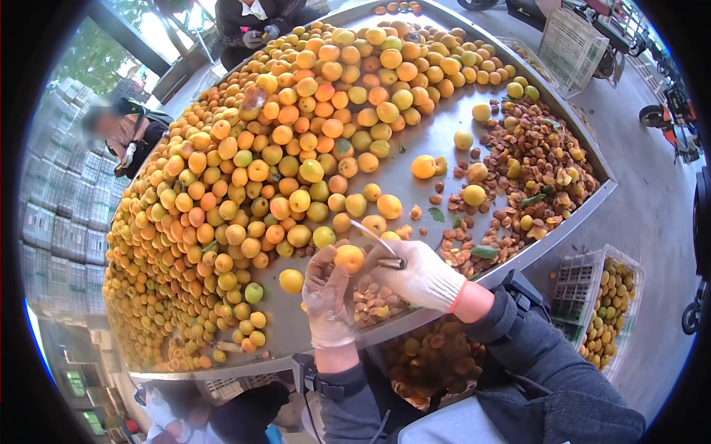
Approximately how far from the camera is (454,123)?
0.470 m

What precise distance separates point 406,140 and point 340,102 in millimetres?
174

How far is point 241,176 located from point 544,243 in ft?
1.987

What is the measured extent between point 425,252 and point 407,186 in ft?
0.734

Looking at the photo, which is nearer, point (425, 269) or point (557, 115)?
point (425, 269)

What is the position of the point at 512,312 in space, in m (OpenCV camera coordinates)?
(0.189, 0.113, 0.233)

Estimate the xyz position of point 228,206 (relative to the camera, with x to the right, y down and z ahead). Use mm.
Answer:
(-286, -37, 412)

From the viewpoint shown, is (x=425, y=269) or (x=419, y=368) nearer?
(x=425, y=269)

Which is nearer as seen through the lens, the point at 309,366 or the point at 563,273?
the point at 309,366

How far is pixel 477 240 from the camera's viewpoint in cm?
40.2

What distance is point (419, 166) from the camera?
1.395 ft

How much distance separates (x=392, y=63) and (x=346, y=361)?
559 millimetres

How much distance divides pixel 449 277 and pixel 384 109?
1.134 feet

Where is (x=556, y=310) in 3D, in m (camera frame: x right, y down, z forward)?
(0.742, 0.337, 0.601)

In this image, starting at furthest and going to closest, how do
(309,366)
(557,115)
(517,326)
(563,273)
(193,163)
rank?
(563,273) → (557,115) → (193,163) → (309,366) → (517,326)

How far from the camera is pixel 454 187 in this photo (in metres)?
0.432

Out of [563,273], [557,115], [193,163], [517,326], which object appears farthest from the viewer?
[563,273]

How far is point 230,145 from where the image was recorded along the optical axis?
380 mm

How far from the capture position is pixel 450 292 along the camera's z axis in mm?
243

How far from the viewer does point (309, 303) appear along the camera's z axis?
28.2 cm

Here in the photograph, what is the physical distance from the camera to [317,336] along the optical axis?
10.57 inches

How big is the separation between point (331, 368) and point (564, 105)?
79.0cm

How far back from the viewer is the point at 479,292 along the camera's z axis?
0.247 metres
